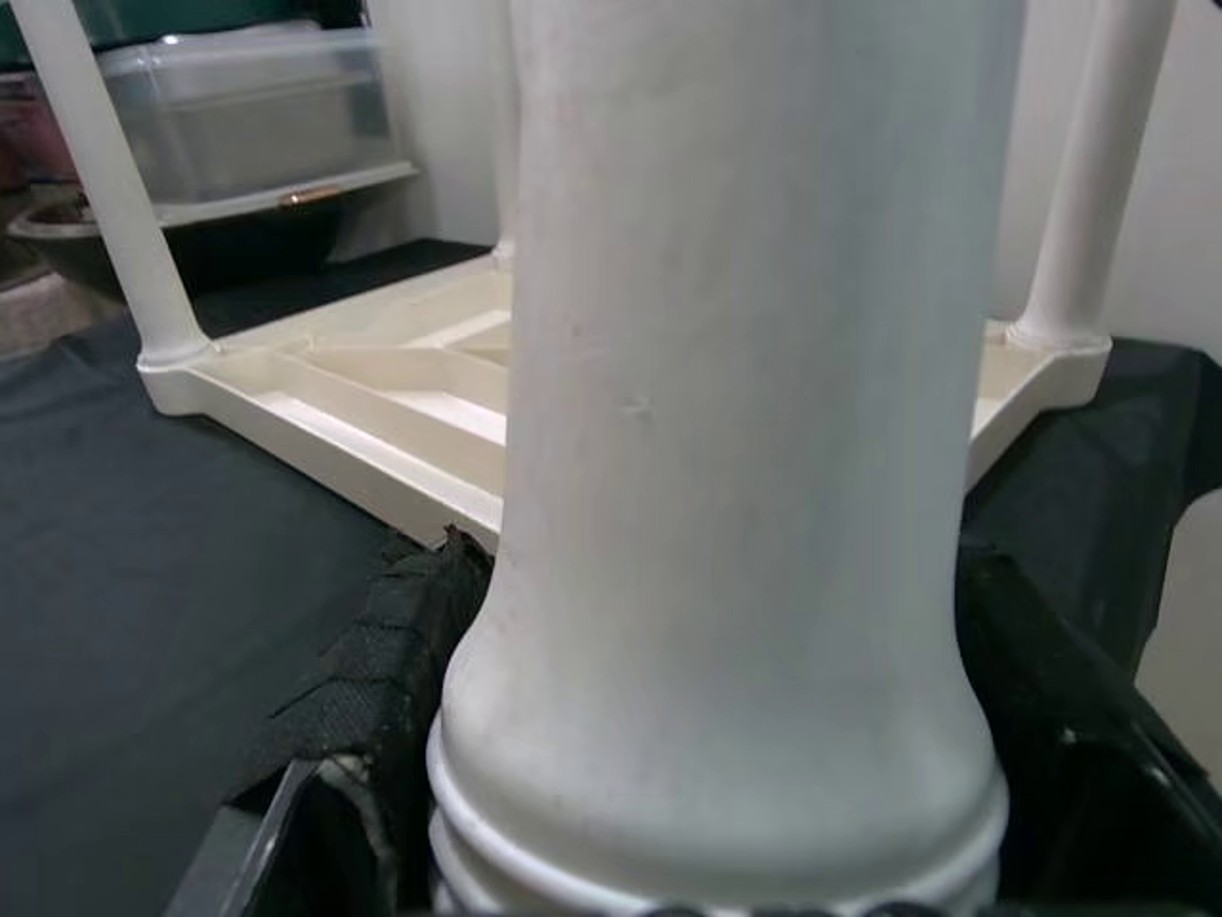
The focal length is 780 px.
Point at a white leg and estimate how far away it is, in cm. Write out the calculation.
Pixel: (159, 304)
Edges: (85, 185), (137, 166)
Size in pixels = √((137 − 85)² + (185 − 166)²) = 55 px
True size ≈ 3.5 cm
Depth = focal length × true size / size in pixels = 780 × 3.5 / 55 = 49.6 cm
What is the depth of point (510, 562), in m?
0.063
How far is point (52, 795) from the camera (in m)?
0.268
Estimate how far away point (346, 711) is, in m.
0.065
